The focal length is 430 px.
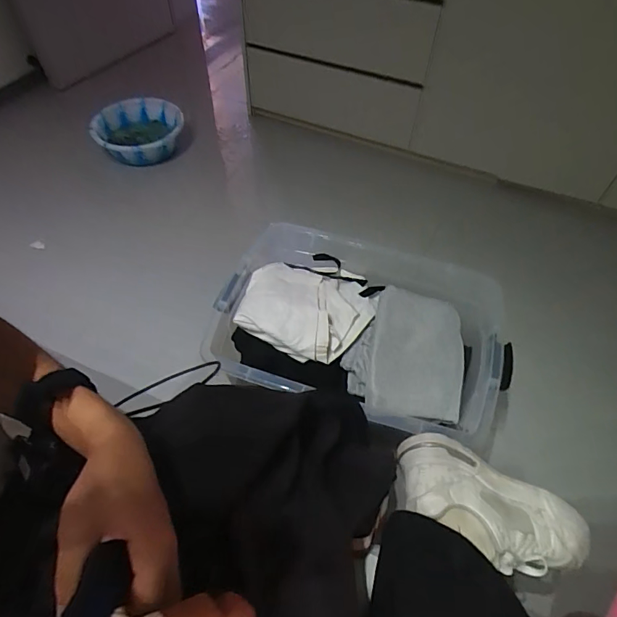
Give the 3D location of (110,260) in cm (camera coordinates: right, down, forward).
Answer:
(-99.5, -24.3, 215.9)

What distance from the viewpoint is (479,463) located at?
1.862 feet

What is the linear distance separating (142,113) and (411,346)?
1285 mm

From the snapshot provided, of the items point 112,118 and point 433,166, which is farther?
point 433,166

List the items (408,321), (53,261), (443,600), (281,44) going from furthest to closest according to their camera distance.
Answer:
(53,261), (281,44), (408,321), (443,600)

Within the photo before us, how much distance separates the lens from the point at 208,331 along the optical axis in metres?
2.13

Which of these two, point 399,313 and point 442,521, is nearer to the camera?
point 442,521

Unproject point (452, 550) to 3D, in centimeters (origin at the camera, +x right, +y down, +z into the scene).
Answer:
(15.9, 26.7, 47.6)

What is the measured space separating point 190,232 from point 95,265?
50.1 centimetres

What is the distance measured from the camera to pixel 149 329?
219.5cm

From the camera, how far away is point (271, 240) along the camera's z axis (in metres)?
1.04

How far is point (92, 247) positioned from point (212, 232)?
0.60 m

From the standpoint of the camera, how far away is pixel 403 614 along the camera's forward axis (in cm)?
43.8

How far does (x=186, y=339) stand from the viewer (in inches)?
84.73

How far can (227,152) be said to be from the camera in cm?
165.9

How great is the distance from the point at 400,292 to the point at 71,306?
1819mm

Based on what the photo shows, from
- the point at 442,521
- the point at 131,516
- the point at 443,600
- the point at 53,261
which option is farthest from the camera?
the point at 53,261

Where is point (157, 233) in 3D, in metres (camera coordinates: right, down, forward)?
(-0.771, -0.383, 2.201)

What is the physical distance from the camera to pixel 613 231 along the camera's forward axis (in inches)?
63.06

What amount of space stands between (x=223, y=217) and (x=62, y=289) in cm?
87.0

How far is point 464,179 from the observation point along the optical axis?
5.833 ft

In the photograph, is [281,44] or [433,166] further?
[433,166]

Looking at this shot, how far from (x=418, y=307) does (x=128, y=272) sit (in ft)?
5.63
